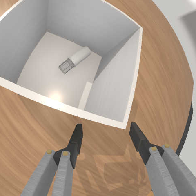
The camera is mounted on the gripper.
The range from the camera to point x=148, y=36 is 21.5 cm.
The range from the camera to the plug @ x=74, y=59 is 10.8 cm.
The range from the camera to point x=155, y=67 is 21.0 cm.
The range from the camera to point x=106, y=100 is 8.0 cm.
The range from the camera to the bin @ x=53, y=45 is 11.0 cm.
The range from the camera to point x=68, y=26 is 9.3 cm.
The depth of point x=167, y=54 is 26.4 cm.
